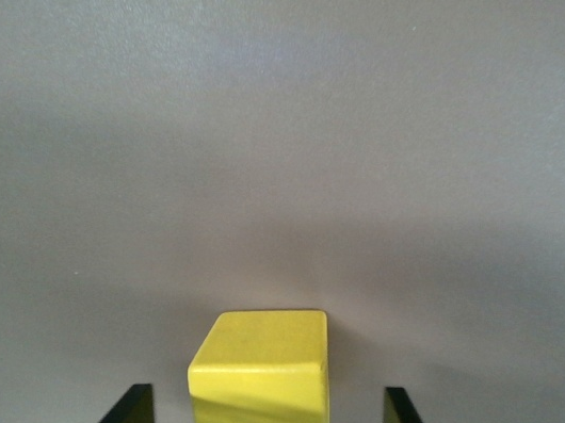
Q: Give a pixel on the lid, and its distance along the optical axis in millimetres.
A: No lid in view.
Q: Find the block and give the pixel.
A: <265, 401>
